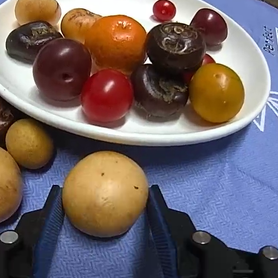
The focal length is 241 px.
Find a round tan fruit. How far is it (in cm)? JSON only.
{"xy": [105, 193], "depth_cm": 10.2}
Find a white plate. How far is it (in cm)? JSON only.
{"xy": [245, 44], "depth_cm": 20.1}
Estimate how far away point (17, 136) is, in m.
0.124
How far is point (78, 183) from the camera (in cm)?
10.7
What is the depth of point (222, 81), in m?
0.129
